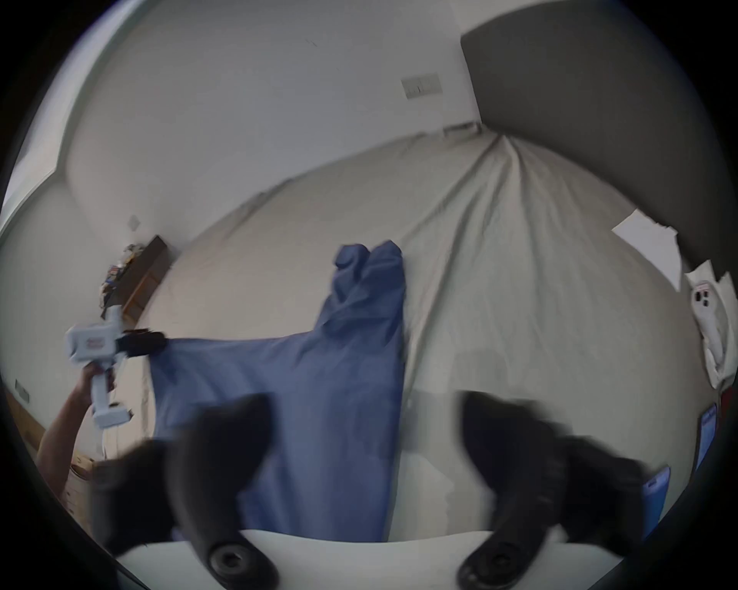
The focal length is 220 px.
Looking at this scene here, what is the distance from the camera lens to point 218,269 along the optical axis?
0.575 meters

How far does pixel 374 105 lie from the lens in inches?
29.64

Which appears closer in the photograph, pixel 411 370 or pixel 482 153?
pixel 411 370

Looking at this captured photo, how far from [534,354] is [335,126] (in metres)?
1.130

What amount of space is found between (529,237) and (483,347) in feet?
0.614

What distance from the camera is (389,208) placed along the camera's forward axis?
1.379ft

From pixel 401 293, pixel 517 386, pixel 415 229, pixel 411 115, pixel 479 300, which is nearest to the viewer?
pixel 517 386

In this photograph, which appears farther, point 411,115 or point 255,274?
point 411,115

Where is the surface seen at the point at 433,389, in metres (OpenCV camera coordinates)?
(0.060, 0.087, 0.185)

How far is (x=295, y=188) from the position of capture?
0.815 m

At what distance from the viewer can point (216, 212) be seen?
1.100 meters

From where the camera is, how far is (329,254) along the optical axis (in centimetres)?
38.6

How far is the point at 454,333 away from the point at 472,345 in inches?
0.92

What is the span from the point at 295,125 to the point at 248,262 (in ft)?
2.610

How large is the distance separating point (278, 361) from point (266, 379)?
0.030 m

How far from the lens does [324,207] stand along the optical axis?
1.788 ft

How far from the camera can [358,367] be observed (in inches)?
8.35

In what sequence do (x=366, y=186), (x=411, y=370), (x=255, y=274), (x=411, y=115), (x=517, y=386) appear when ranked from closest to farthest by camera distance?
1. (x=517, y=386)
2. (x=411, y=370)
3. (x=255, y=274)
4. (x=366, y=186)
5. (x=411, y=115)

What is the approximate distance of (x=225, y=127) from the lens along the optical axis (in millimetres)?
738

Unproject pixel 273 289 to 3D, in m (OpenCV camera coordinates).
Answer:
(-0.178, -0.012, 0.380)

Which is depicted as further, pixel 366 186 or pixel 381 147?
pixel 381 147

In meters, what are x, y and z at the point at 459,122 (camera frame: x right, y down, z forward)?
(0.441, -0.848, 0.791)

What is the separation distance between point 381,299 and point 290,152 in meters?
1.059
